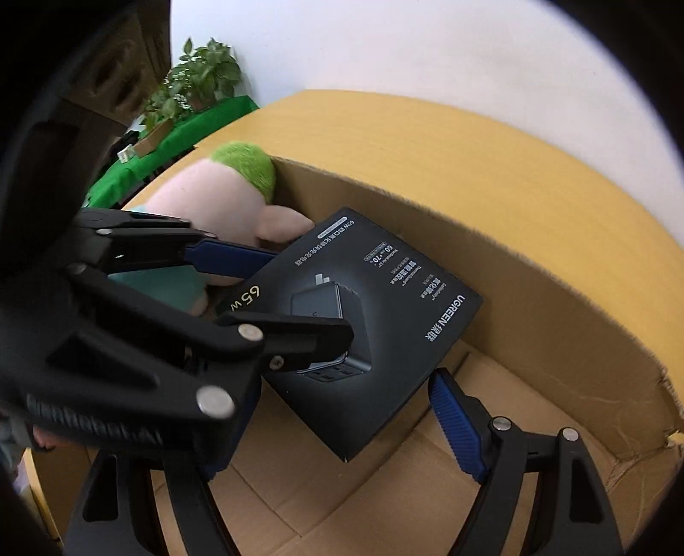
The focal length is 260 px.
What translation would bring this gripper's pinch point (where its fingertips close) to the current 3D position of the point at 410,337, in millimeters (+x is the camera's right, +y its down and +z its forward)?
(27, -19, -20)

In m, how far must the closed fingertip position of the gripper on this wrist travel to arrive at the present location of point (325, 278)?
0.047

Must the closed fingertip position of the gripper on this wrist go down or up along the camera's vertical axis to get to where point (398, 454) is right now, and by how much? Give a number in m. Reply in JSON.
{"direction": "down", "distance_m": 0.058}

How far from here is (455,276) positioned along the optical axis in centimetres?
13.6

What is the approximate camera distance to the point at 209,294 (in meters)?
0.192

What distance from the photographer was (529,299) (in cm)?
10.8

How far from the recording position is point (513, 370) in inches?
5.63

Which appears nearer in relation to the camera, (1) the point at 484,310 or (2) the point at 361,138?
(1) the point at 484,310

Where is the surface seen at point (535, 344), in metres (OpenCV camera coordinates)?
(0.110, 0.028, 0.119)

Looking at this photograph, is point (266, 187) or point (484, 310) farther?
point (266, 187)

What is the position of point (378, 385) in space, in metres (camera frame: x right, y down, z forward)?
(0.014, 0.037, 0.104)

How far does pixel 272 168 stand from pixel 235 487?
0.234 m

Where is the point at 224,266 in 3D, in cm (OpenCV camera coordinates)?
(-6.3, -1.6, 12.8)

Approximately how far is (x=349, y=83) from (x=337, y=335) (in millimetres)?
739

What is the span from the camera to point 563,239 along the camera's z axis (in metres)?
0.204

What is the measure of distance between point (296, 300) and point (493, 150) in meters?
0.382

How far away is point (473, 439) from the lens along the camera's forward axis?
69 millimetres

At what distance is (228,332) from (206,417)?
2.7 cm

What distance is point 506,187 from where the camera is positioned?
257 mm

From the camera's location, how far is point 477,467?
0.198ft

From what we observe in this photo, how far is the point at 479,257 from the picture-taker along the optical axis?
0.119 m

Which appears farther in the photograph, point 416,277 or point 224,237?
point 224,237

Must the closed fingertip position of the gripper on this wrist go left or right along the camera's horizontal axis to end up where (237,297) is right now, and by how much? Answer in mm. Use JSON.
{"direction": "left", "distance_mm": 57}

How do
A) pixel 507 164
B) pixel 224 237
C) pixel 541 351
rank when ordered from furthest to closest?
1. pixel 507 164
2. pixel 224 237
3. pixel 541 351

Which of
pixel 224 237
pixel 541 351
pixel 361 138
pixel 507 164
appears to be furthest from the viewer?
pixel 361 138

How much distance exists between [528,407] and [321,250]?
16.7 cm

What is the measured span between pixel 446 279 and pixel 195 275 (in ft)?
0.518
